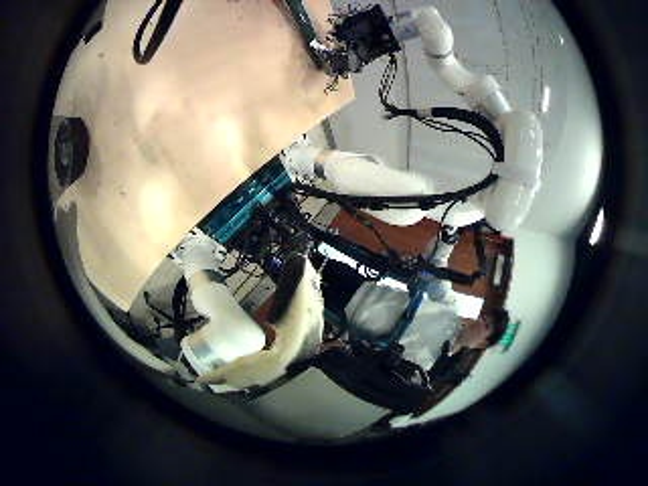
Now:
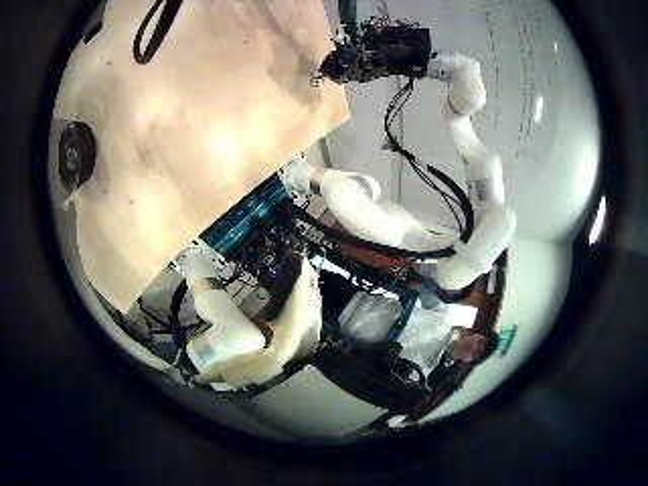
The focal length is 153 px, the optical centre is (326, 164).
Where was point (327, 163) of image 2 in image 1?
[331, 151]
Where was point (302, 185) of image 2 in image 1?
[305, 168]
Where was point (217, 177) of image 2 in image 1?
[216, 164]
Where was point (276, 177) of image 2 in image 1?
[277, 160]
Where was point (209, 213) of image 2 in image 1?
[208, 202]
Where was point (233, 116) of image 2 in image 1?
[231, 101]
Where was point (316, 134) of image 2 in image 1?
[319, 116]
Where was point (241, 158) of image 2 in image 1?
[241, 145]
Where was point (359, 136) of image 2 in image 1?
[363, 123]
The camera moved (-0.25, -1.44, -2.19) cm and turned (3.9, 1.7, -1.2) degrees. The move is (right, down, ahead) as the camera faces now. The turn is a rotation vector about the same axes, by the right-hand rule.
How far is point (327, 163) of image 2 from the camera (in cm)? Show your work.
Match in image 1: (331, 151)
Lens distortion: small
Without the rotation = (331, 151) rotated by (-3.9, -1.7, 1.2) degrees = (327, 162)
Parallax in y = 162 − 163 = -1 px, too small to triangulate
Estimated depth ≈ 179.9 cm
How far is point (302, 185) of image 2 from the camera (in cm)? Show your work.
Match in image 1: (305, 168)
Lens distortion: small
Without the rotation = (305, 168) rotated by (-3.9, -1.7, 1.2) degrees = (300, 178)
Parallax in y = 178 − 185 = -7 px, too small to triangulate
Estimated depth ≈ 50.9 cm
